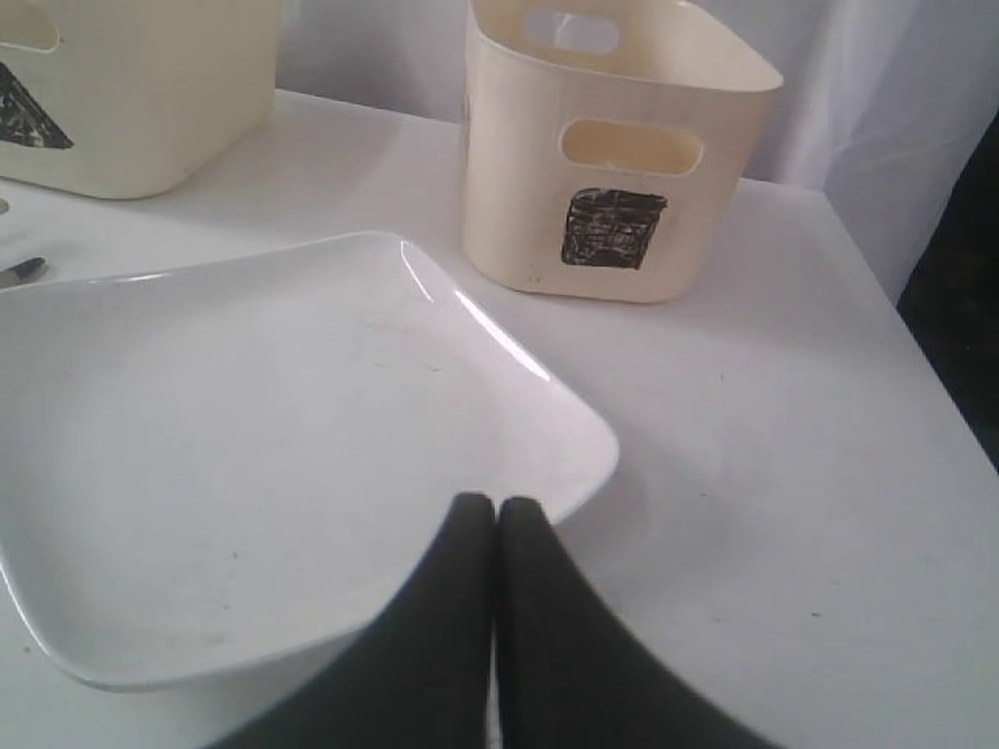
[INFO] remaining stroke from the jaw tips to the square bin at [525, 205]: 343 millimetres
[INFO] L/R of the plate at [236, 451] w.r.t. gripper: left
[INFO] fingers to the plate at [236, 451] forward along the gripper's pointing direction: 212 millimetres
